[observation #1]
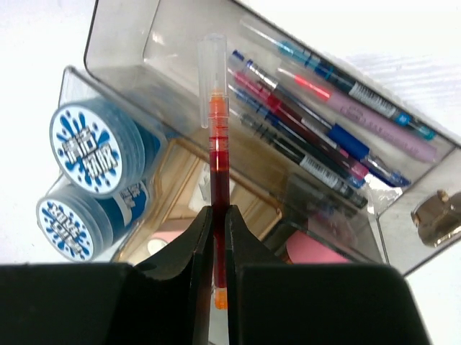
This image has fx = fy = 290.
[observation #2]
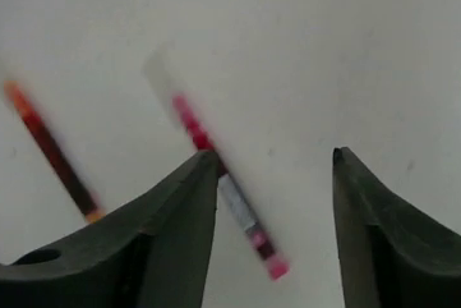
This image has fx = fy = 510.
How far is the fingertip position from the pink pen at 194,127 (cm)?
13.2 centimetres
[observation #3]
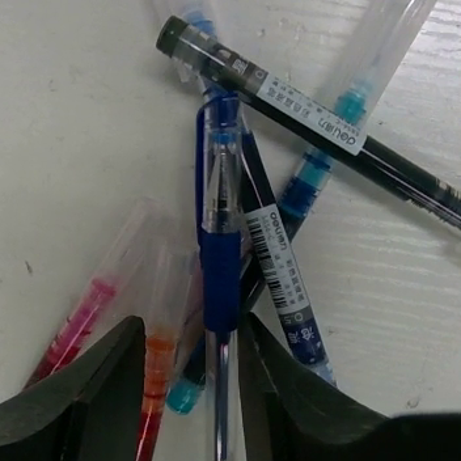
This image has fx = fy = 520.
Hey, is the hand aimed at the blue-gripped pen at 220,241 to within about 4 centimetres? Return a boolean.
True
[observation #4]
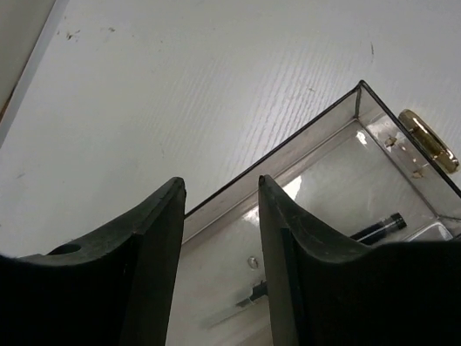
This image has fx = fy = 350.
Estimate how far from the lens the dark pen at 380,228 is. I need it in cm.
20.5 centimetres
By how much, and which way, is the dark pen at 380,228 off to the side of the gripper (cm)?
9.3 centimetres to the right
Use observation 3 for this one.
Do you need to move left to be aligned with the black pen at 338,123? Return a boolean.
False
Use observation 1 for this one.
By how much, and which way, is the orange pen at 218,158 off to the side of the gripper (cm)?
0.1 centimetres to the left
